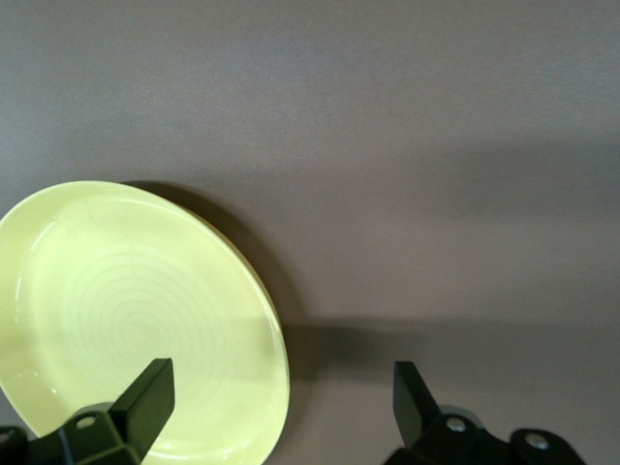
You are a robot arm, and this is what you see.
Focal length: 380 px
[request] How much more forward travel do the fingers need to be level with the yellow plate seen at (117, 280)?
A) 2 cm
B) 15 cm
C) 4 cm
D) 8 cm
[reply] C) 4 cm
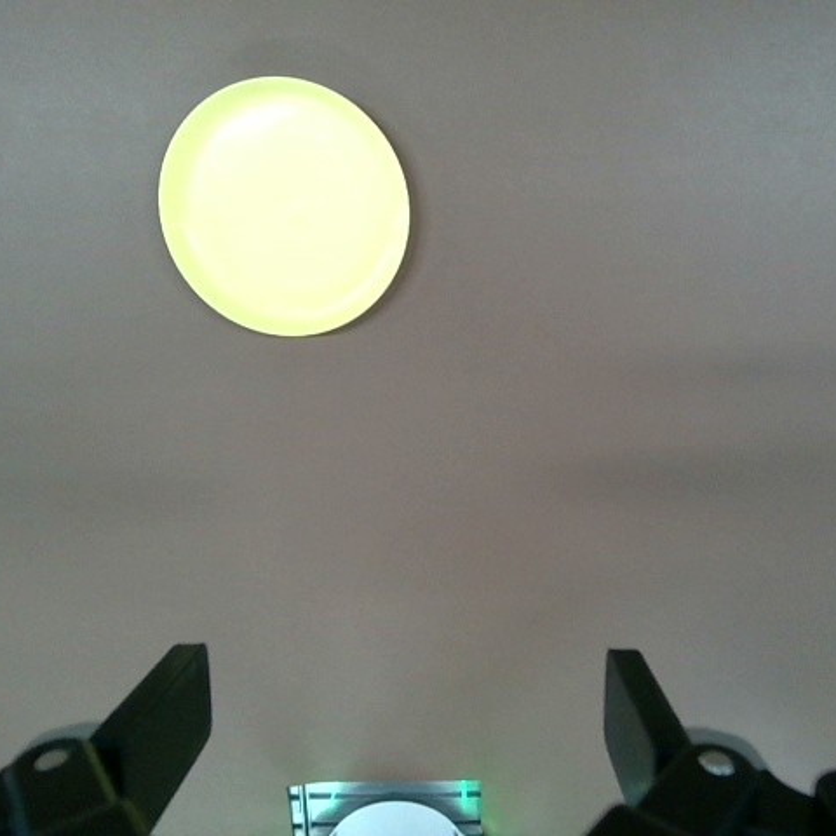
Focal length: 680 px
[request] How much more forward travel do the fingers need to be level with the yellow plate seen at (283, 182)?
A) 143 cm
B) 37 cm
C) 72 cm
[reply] B) 37 cm
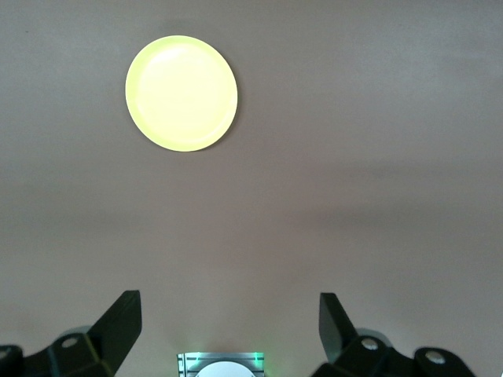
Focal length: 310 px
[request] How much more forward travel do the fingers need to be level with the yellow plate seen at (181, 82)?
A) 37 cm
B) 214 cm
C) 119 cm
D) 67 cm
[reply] A) 37 cm
